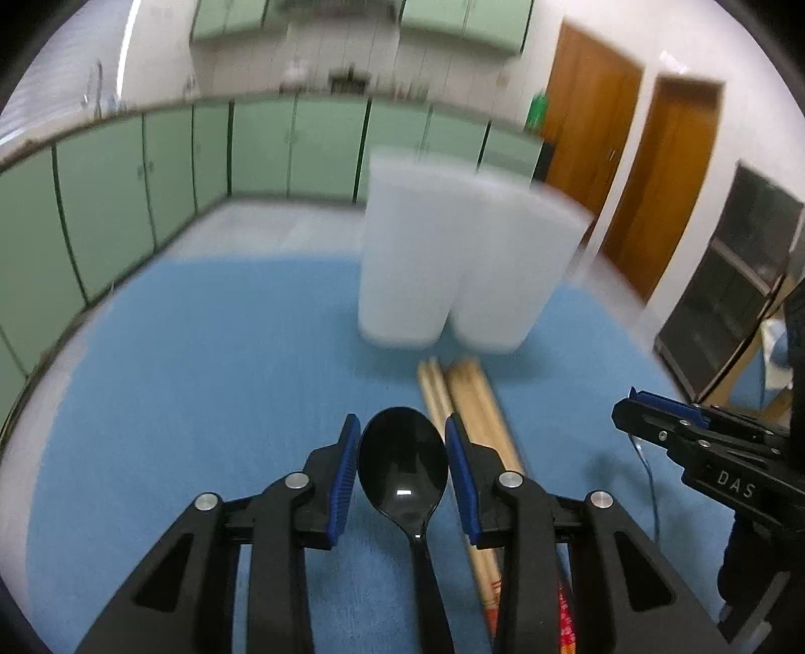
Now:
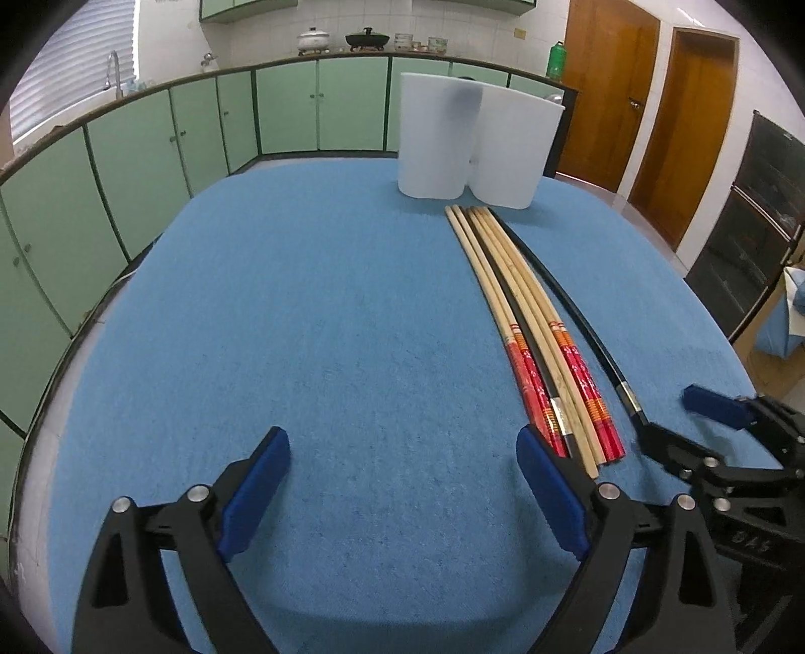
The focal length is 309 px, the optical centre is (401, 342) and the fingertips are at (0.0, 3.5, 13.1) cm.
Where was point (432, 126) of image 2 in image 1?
[407, 251]
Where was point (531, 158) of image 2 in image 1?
[534, 291]
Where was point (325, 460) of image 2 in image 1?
out of view
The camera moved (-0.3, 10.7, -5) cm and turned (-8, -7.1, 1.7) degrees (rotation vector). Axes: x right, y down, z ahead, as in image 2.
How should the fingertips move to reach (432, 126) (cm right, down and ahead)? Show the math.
Match in image 1: (407, 251)
Lens distortion: too large to triangulate
Depth ≈ 21.1 cm
Right of the camera ≈ 2.6 cm
Down from the camera ≈ -18.0 cm
From the fingertips = (right, down, depth) - fingertips = (2.6, -18.0, 21.1) - (0.0, 3.5, 13.1) = (2.6, -21.5, 8.0) cm
Would closing now pinch that exact spot? no
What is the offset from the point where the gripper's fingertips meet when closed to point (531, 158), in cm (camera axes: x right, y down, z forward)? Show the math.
Match in image 1: (534, 291)
Lens distortion: too large to triangulate
Depth ≈ 23.3 cm
Right of the camera ≈ 12.2 cm
Down from the camera ≈ -17.2 cm
From the fingertips = (right, down, depth) - fingertips = (12.2, -17.2, 23.3) - (0.0, 3.5, 13.1) = (12.2, -20.7, 10.2) cm
Would closing now pinch that exact spot? no
